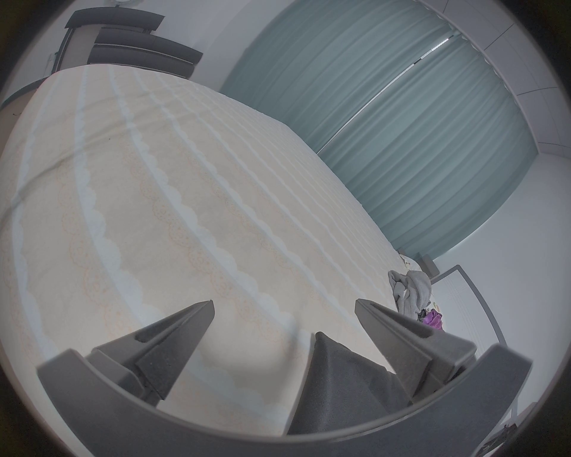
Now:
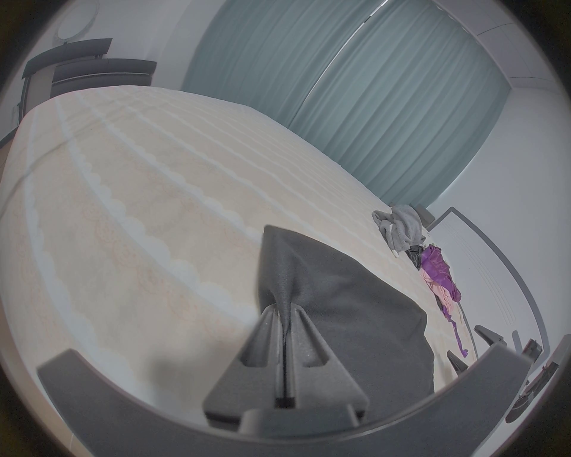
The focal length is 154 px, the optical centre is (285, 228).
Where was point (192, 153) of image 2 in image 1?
[239, 209]
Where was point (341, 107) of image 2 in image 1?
[373, 145]
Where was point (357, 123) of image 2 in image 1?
[386, 164]
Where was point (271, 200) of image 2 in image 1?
[317, 284]
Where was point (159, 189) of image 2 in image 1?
[206, 284]
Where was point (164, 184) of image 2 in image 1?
[211, 274]
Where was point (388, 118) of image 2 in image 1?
[417, 166]
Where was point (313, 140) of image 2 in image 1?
[339, 171]
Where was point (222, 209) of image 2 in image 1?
[277, 311]
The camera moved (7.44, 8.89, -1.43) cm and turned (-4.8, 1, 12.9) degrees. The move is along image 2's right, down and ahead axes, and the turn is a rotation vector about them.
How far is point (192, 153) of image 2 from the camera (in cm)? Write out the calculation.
In image 1: (239, 209)
Lens distortion: too large to triangulate
Estimated depth ~ 19.9 cm
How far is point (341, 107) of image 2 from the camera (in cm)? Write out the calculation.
In image 1: (373, 145)
Lens distortion: too large to triangulate
Estimated depth ~ 112.0 cm
